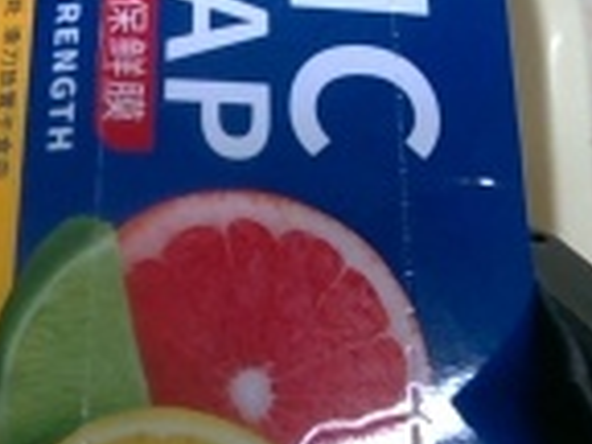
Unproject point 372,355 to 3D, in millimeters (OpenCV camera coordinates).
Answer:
(7, 12, 86)

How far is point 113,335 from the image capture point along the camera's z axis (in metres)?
0.08

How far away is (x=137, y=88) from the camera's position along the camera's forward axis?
0.09 metres

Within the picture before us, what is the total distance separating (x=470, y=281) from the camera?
0.09 meters

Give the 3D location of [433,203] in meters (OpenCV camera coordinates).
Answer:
(0.013, -0.002, 0.091)

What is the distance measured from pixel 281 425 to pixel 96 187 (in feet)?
0.09

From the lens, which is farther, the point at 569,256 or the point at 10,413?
the point at 569,256

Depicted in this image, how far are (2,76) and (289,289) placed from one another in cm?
3.6

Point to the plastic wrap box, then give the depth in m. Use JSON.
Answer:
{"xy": [252, 240], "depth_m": 0.086}

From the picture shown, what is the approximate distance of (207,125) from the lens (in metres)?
0.09

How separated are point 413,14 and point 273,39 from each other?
1.5 centimetres

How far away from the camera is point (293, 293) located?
0.09 metres

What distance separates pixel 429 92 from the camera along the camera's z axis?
9.5cm

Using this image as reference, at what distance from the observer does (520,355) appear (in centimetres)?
8.9

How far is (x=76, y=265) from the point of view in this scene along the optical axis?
0.271 ft
